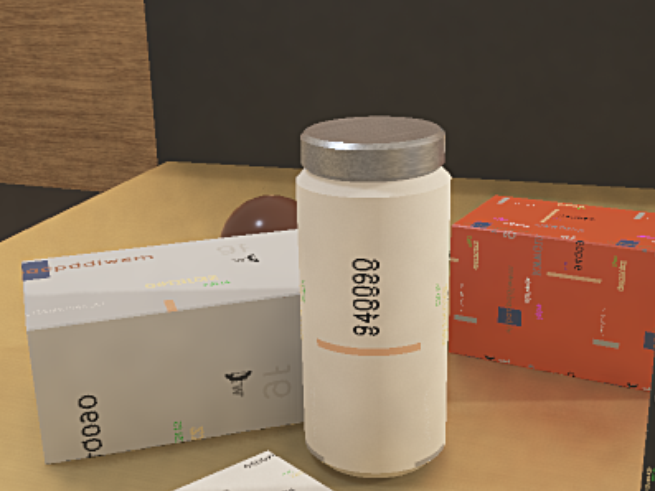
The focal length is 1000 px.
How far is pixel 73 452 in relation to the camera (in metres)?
0.444

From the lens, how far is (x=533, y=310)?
20.36 inches

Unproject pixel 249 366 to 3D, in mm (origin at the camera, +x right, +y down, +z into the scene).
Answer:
(-36, 56, 458)

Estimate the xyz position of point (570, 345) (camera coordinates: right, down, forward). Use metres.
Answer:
(0.124, 0.051, 0.513)

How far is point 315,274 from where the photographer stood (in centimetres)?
40.3

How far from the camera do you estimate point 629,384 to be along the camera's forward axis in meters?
0.503

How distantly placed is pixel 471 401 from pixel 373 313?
0.399 feet

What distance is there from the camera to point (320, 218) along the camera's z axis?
393 mm

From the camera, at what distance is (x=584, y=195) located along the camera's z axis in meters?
0.849

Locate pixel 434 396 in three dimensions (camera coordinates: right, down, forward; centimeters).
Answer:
(4.5, 6.4, 42.1)

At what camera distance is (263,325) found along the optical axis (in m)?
0.454

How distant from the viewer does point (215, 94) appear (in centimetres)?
97.2

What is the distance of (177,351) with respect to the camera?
445mm
